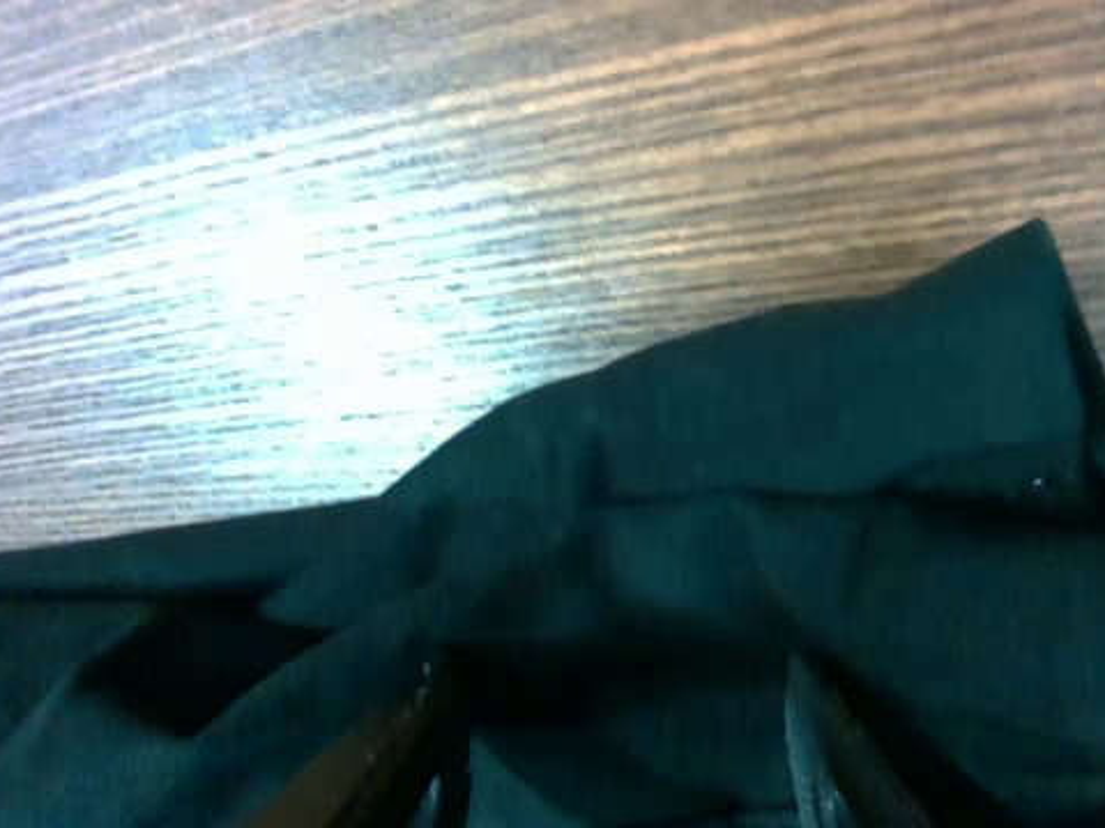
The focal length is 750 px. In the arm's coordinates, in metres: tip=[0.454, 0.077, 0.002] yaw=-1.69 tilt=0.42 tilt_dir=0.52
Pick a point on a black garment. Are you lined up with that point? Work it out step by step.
Black garment: pixel (834, 481)
Going straight down, the gripper lands at: (665, 651)
Error right in the image ~ 0.022 m
Error up in the image ~ 0.025 m
Image right, in the arm's axes = (cos(yaw), sin(yaw)) = (cos(-1.69), sin(-1.69)) = (-0.119, -0.993)
Image up, in the arm's axes = (-sin(yaw), cos(yaw)) = (0.993, -0.119)
Move = error right * image right + error up * image up = 0.022 * (-0.119, -0.993) + 0.025 * (0.993, -0.119) = (0.022, -0.025) m
New position = tip + move = (0.454, 0.077) + (0.022, -0.025) = (0.476, 0.052) m
Length of the move = sqrt(0.022**2 + (-0.025)**2) = 0.033 m
Lined up (within 0.02 m)? 0.033 >= 0.02, so no
